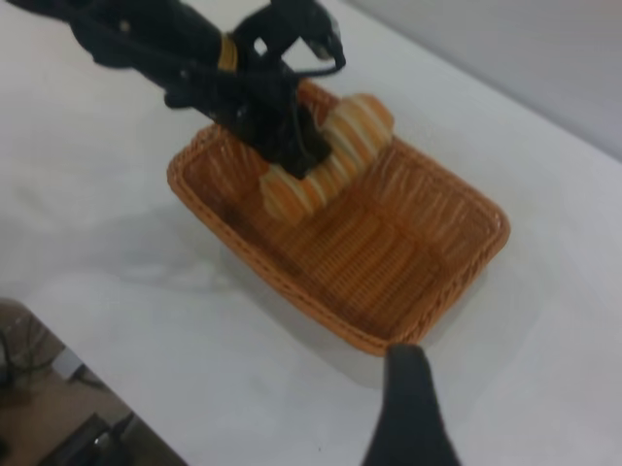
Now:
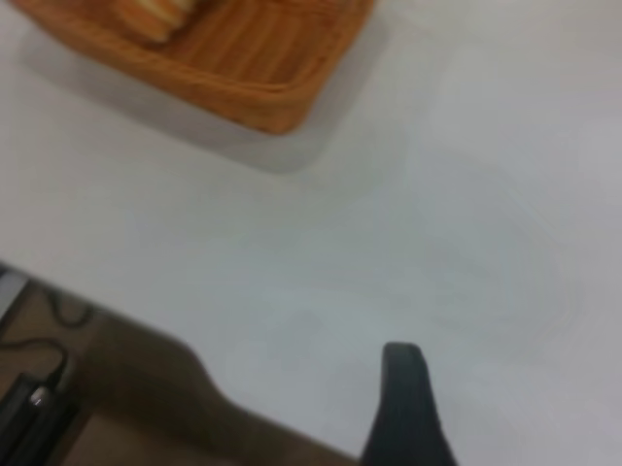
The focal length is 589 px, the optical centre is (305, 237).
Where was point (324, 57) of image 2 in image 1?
[422, 322]
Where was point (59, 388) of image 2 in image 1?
[122, 438]
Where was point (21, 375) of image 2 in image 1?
[94, 415]
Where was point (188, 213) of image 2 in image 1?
[279, 403]
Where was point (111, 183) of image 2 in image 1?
[224, 358]
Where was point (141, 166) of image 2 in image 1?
[252, 348]
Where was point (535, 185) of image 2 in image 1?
out of view
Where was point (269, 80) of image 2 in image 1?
[374, 298]
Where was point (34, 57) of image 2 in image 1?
[191, 227]
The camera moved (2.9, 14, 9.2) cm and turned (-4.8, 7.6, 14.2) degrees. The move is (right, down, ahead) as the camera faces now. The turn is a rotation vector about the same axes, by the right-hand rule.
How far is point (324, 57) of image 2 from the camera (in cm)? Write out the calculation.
Same point in image 1: (422, 322)
Lens distortion: small
Corrected for the turn = (422, 322) rotated by (4.8, -7.6, -14.2) degrees = (353, 251)
Shift in y = 251 − 57 = 194 px
Pixels from centre = 251 − 237 = 14 px
Depth = (focal length × move down − pixels from centre × move ahead) ÷ shift = (589 × 14 − 14 × 9.2) ÷ 194 = (8246 − 128.8) ÷ 194 = 8117.2 ÷ 194 = 41.8 cm
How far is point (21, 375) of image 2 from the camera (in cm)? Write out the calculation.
Same point in image 1: (94, 415)
Lens distortion: small
Corrected for the turn = (94, 415) rotated by (4.8, -7.6, -14.2) degrees = (55, 427)
Shift in y = 427 − 375 = 52 px
Pixels from centre = 427 − 237 = 190 px
Depth = (focal length × move down − pixels from centre × move ahead) ÷ shift = (589 × 14 − 190 × 9.2) ÷ 52 = (8246 − 1748) ÷ 52 = 6498 ÷ 52 = 125.0 cm
